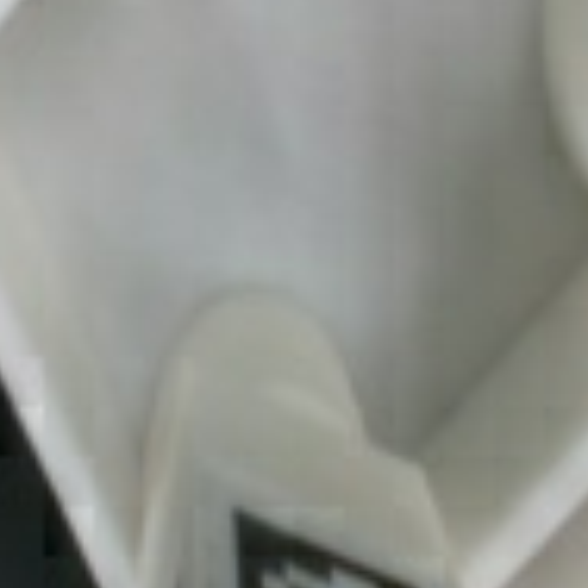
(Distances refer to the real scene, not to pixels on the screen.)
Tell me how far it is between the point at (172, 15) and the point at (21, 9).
Around 0.8 inches, point to point.

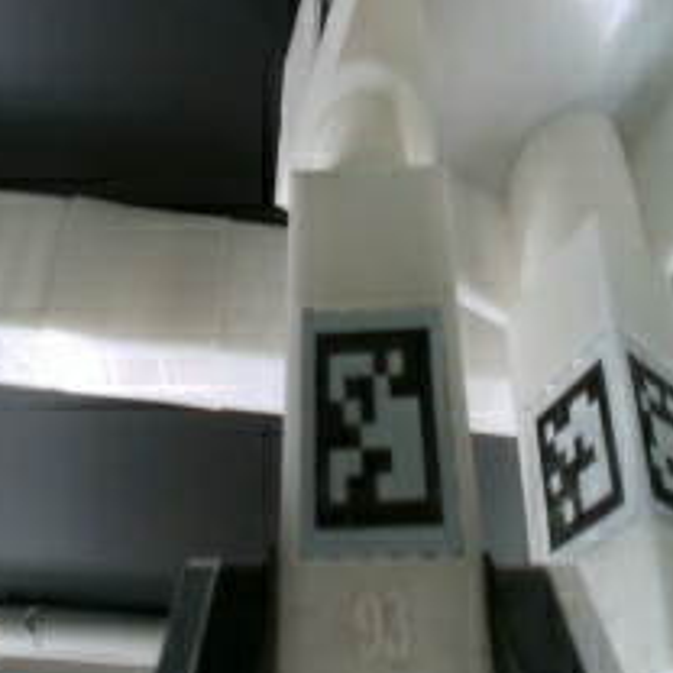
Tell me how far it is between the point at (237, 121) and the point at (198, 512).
Around 6.7 inches, point to point.

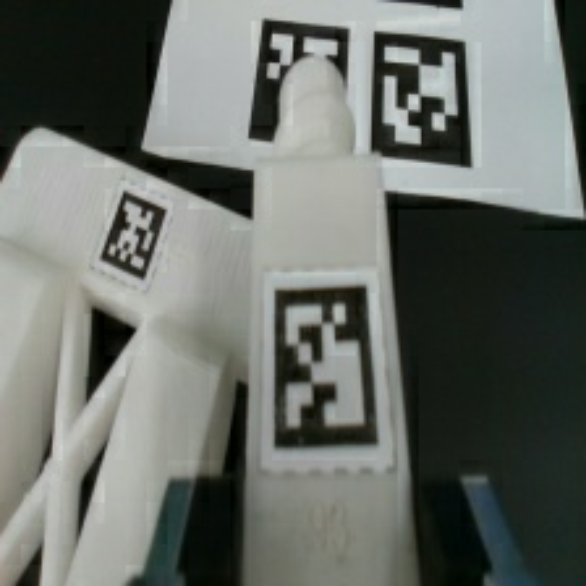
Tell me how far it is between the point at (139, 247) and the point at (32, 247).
Around 1.7 inches, point to point.

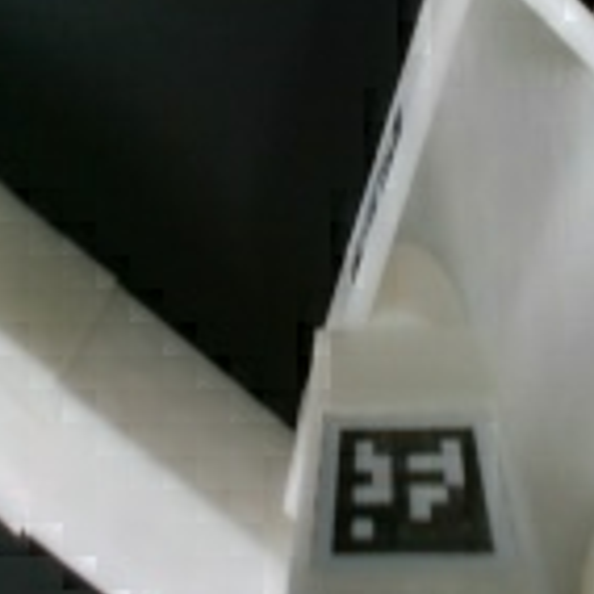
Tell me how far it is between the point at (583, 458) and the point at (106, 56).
Around 4.6 inches, point to point.

